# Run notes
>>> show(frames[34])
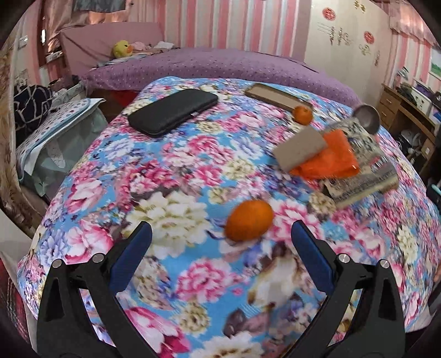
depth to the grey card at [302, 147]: 156 mm
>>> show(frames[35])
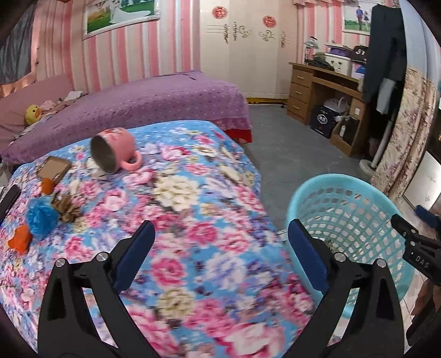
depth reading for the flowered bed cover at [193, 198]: 215 mm
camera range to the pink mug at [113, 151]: 234 mm
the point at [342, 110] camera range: 1361 mm
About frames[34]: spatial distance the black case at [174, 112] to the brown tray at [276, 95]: 232 mm
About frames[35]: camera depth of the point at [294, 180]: 1020 mm
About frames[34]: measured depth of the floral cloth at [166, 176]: 160 mm
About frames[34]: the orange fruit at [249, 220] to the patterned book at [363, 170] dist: 141 mm
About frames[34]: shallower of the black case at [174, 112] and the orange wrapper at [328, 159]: the orange wrapper
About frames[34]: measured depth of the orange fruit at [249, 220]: 115 mm
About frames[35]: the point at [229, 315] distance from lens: 109 mm
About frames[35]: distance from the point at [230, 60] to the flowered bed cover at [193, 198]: 2336 mm
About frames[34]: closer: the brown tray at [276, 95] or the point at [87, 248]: the point at [87, 248]
